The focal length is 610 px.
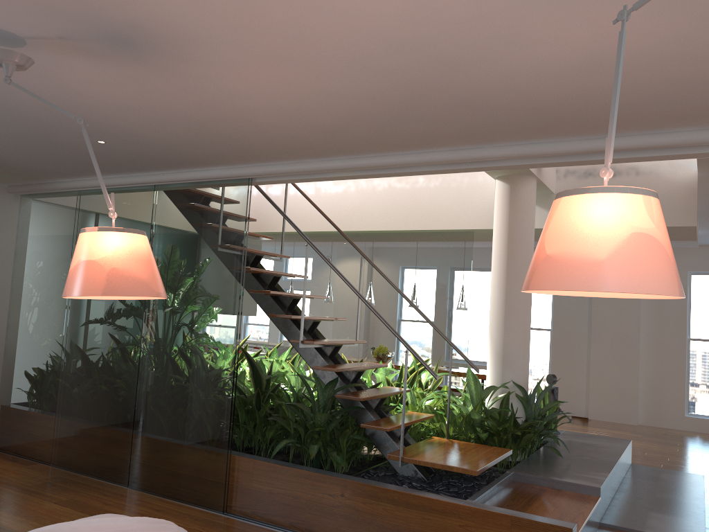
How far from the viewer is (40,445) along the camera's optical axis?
5.14 m

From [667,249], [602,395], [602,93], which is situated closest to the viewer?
[667,249]

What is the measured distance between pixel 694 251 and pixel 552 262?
356 inches

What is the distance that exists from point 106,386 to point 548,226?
4226mm

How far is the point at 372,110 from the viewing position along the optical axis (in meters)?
2.89

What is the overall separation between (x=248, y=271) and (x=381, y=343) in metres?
2.13

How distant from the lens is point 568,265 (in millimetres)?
1329

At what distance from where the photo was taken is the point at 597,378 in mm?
9491

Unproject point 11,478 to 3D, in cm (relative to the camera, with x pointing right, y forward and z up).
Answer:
(-258, 461, -159)

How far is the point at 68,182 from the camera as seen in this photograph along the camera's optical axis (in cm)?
509

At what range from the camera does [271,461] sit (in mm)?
4113

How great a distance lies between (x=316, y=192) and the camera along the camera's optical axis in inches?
268

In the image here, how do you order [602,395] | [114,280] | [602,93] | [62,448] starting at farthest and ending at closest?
[602,395] → [62,448] → [602,93] → [114,280]

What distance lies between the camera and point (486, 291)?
1069 cm

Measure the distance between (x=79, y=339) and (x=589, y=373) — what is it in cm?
764

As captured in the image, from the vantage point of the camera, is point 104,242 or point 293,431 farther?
point 293,431

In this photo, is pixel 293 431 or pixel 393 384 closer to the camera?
pixel 293 431

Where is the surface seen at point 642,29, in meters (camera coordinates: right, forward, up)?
(0.92, 1.95, 0.75)

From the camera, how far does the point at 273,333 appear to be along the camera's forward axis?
7084mm

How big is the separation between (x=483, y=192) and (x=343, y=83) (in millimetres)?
3524

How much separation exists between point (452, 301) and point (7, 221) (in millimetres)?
4197

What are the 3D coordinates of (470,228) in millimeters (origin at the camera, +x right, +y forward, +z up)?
(1112, 5889, 355)

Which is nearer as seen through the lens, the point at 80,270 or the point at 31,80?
the point at 80,270
